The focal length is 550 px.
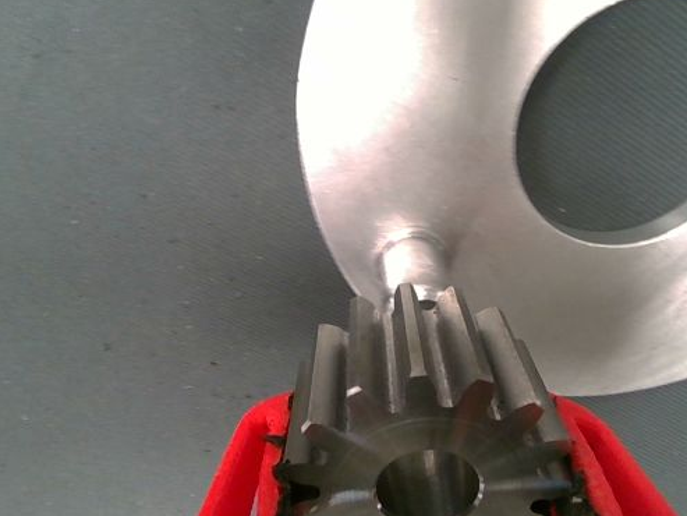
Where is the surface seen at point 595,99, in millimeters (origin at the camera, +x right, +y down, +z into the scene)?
(53, -33, 114)

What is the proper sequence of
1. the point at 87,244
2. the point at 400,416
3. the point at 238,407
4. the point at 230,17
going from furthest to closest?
the point at 238,407
the point at 87,244
the point at 230,17
the point at 400,416

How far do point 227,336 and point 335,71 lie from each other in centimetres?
7.2

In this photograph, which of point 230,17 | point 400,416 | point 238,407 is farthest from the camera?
point 238,407

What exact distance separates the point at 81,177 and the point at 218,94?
0.121ft

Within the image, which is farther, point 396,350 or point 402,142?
point 402,142

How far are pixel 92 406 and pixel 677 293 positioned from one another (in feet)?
0.512

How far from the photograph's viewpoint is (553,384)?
0.139 meters

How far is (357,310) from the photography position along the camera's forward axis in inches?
3.52

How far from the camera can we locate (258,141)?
11.9cm

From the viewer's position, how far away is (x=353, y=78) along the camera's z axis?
0.107m

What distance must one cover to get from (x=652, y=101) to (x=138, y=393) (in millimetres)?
146

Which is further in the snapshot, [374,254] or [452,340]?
[374,254]

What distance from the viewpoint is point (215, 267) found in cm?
13.2

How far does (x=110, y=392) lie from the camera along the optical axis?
0.150 meters

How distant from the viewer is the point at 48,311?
0.139 meters

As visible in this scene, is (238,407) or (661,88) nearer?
(661,88)

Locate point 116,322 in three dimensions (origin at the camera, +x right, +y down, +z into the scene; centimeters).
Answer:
(-5.8, 1.7, 14.0)

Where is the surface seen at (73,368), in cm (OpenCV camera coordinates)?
(-7.3, 3.0, 14.7)

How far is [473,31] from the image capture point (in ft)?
0.336

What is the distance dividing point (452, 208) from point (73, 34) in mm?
84

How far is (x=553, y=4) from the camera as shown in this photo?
10.0 centimetres
